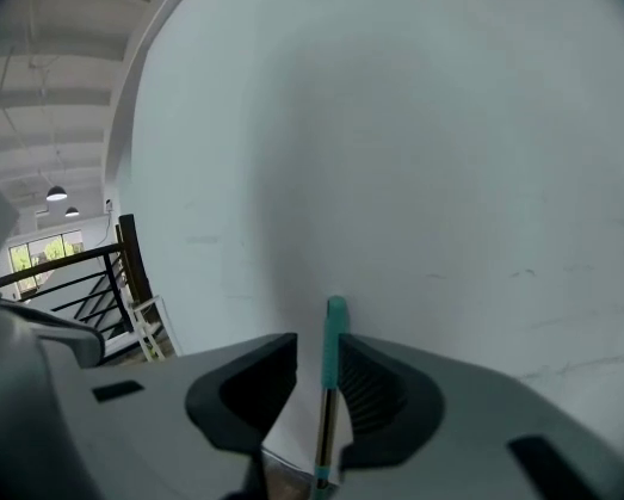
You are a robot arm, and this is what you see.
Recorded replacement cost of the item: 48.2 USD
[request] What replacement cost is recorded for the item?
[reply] 48.2 USD
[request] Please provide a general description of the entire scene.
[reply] A gripper with two dark fingertips is positioned before a broad, pale wall, with a slender teal-tipped object visible between the fingertips. To the left, a dark railing, hanging lamps and a window with greenery beyond it can be seen beneath a white ceiling.
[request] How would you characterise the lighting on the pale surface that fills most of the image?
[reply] The surface is dimly and softly lit, with a broad, diffuse shadow near its centre.
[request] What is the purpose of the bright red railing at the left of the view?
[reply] The railing is black, not red.
[request] What's the z-distance of the point at column 335, row 314 from the camera? (in mm) Tell me briefly.
[reply] 167 millimeters, roughly.
[request] What's the range from the camera to the surface at column 443, row 207? (in mm) Tell me briefly.
[reply] I'd say 115 millimeters.
[request] How far away from the viewer does the surface at column 339, row 103 sit? (in mm) Tell me briefly.
[reply] Estimated at 134 millimeters.
